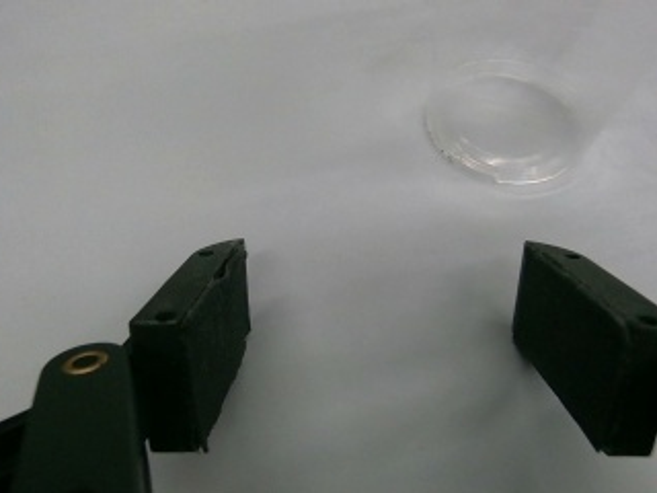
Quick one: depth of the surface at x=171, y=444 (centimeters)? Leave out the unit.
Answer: 6.6
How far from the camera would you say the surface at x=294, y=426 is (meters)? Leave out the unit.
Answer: 0.097
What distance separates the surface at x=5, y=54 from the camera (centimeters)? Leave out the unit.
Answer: 16.7
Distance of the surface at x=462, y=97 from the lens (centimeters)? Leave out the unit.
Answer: 14.6
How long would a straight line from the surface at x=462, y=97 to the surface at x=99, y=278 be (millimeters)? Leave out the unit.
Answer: 123
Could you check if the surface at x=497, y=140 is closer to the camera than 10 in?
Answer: yep
